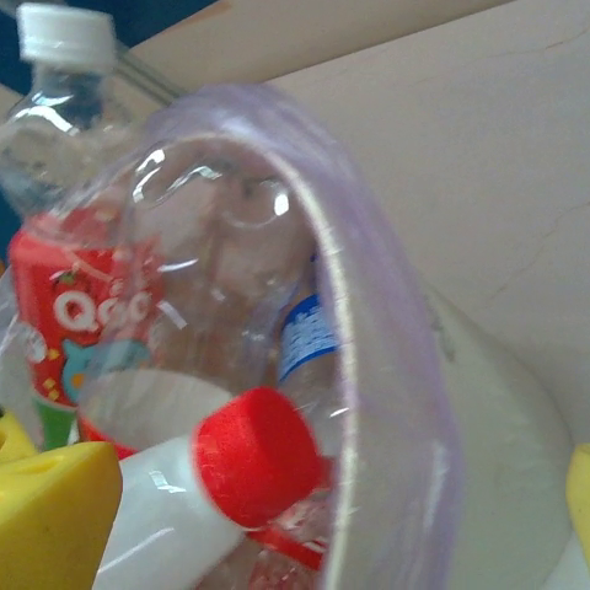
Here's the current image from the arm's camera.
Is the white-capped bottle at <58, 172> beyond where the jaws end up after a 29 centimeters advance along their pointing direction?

No.

